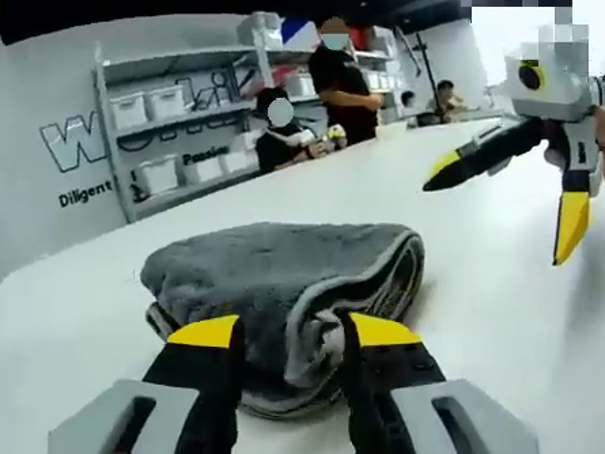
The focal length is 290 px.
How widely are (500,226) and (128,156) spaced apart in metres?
2.74

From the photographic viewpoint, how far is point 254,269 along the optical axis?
181 mm

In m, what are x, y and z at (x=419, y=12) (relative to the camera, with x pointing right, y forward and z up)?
(2.249, 3.923, 3.861)

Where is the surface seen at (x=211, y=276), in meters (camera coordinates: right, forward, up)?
(-0.057, 0.175, -0.032)

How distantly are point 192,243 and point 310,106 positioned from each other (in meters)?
3.57

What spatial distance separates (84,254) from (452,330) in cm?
82.5

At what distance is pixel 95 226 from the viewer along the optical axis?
210.1 cm

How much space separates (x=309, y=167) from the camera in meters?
1.13

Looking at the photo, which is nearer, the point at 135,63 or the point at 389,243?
the point at 389,243

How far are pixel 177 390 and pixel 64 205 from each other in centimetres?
272.1

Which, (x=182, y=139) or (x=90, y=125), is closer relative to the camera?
(x=90, y=125)

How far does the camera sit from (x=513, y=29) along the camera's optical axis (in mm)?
3205

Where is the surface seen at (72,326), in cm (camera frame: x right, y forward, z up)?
(-29.3, 27.0, -14.2)

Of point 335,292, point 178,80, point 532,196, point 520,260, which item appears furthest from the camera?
point 178,80

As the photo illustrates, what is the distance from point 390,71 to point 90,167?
4.77m

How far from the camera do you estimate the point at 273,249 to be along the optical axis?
20.5 centimetres

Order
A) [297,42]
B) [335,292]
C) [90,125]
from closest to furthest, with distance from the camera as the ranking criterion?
1. [335,292]
2. [90,125]
3. [297,42]

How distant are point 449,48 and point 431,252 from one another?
621.0 centimetres

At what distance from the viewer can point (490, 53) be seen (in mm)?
3838

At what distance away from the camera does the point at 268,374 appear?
13.8 cm

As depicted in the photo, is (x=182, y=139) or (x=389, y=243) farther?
(x=182, y=139)

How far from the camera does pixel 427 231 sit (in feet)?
1.08

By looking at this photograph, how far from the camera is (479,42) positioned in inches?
153.86
